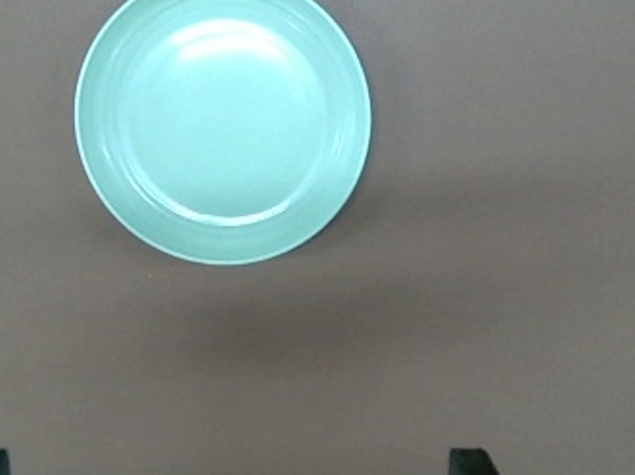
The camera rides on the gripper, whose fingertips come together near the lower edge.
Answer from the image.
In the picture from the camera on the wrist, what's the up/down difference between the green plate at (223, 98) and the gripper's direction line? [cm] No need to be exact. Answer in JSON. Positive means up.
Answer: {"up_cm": 9}
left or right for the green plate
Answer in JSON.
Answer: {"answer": "left"}
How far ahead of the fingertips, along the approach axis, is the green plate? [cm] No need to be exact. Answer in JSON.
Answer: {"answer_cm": 36}
